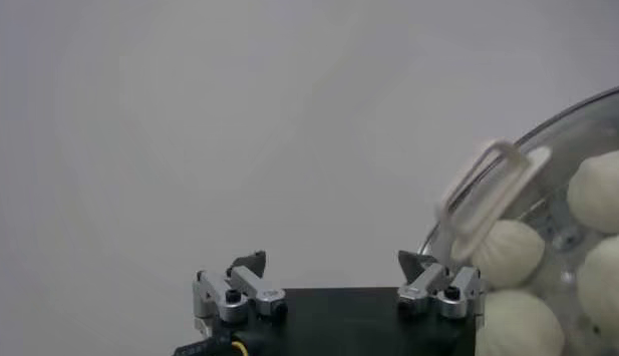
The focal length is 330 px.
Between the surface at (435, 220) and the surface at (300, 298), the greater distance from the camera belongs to the surface at (435, 220).
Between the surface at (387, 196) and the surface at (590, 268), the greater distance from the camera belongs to the surface at (387, 196).
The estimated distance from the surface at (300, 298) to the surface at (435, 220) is 48 cm.
